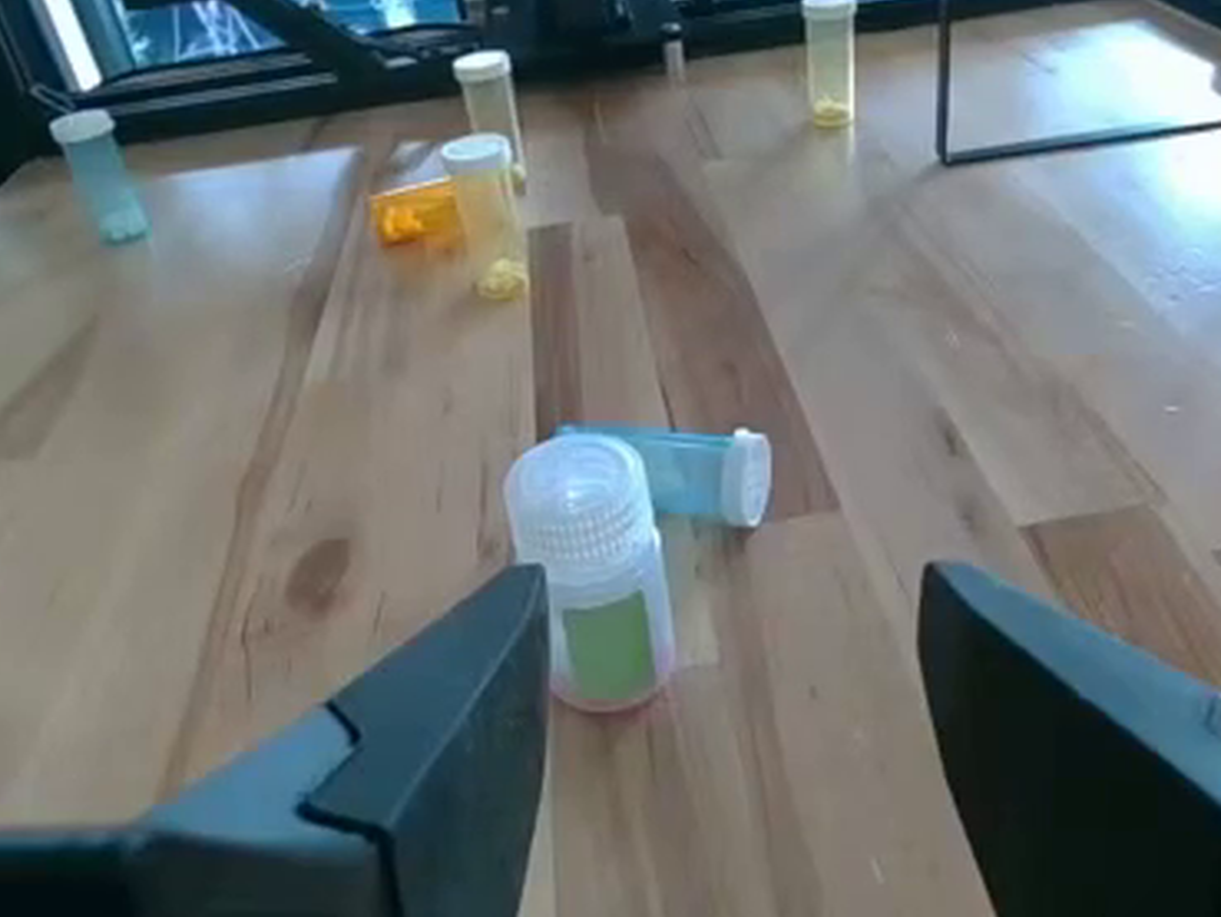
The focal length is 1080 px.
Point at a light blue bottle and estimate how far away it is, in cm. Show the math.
Location: (104, 183)
Opposite edges: (77, 115), (122, 243)
Span in pixels = sqrt((122 - 77)**2 + (243 - 115)**2) = 136 px
Real span ~ 6.7 cm
Depth = focal length * real span / span in pixels = 1080 * 6.7 / 136 = 53.2 cm
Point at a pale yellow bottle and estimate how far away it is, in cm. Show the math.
Location: (478, 157)
Opposite edges: (472, 138), (514, 295)
Span in pixels = sqrt((514 - 472)**2 + (295 - 138)**2) = 163 px
Real span ~ 6.5 cm
Depth = focal length * real span / span in pixels = 1080 * 6.5 / 163 = 43.1 cm
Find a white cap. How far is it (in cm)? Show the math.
Location: (574, 484)
Opposite edges: (565, 439), (593, 578)
Span in pixels = sqrt((593 - 565)**2 + (578 - 439)**2) = 142 px
Real span ~ 3.2 cm
Depth = focal length * real span / span in pixels = 1080 * 3.2 / 142 = 24.3 cm
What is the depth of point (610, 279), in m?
0.443
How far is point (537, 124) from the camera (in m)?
0.611
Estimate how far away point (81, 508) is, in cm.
35.3
